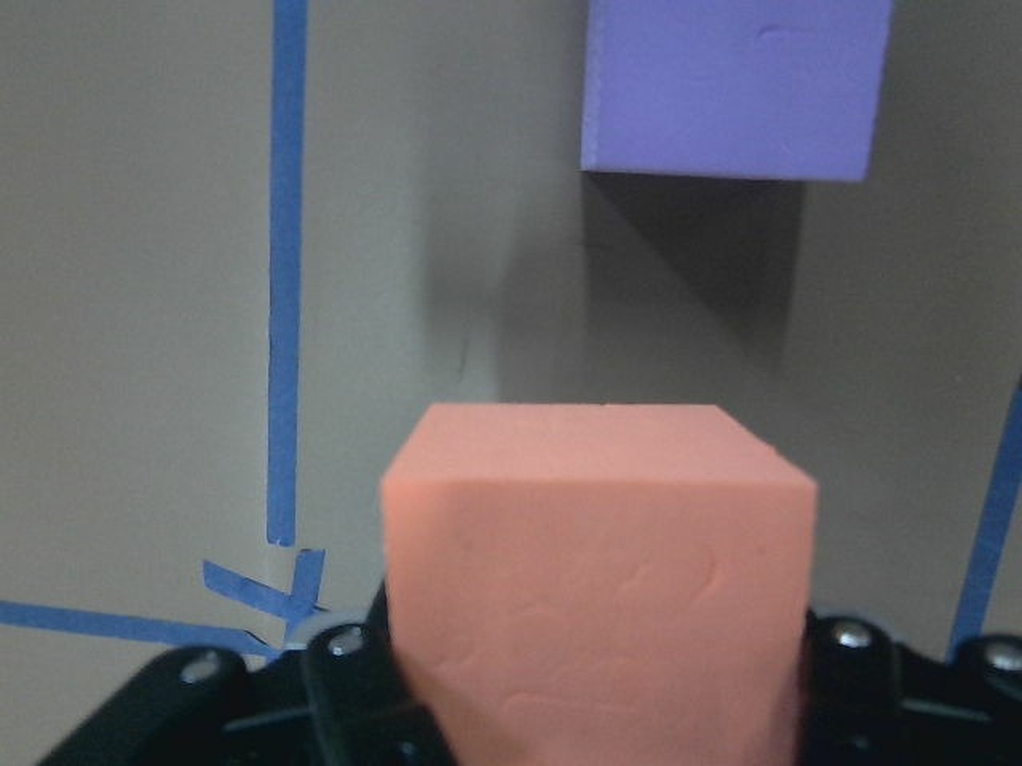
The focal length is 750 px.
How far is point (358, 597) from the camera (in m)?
0.265
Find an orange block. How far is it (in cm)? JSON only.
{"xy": [598, 565], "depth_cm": 10.3}
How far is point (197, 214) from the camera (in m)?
0.233
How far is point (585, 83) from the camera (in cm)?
21.8
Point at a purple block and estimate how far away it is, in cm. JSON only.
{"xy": [732, 88], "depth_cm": 16.0}
